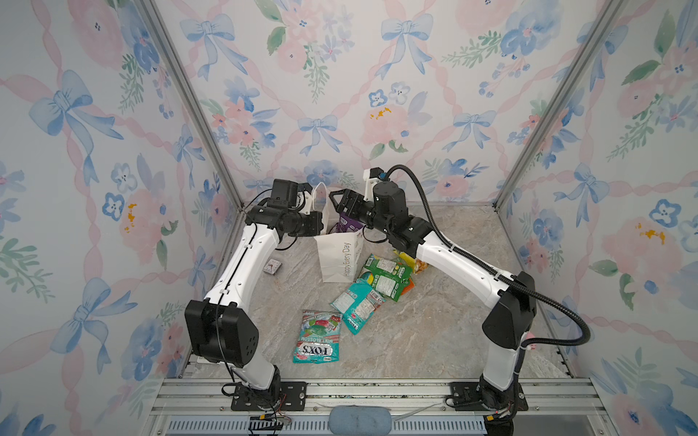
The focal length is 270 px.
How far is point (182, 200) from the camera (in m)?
0.86
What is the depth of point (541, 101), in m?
0.91
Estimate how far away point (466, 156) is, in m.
1.10
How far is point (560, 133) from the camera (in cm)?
90.8
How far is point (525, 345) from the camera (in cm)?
53.8
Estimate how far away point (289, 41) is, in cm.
78.7
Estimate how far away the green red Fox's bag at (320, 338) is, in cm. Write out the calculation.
Edges: (298, 336), (341, 339)
Real size ≈ 13.4 cm
Size in pixels = √((341 - 298)² + (339 - 336)²) = 43 px
Depth = focal length × real size / size in pixels = 270 × 13.4 / 43 = 84.1 cm
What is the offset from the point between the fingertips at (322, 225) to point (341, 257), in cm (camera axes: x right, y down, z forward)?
5.7, 9.7, 1.8
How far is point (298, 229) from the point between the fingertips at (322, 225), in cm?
14.4
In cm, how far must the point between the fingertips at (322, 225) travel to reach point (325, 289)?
26.1
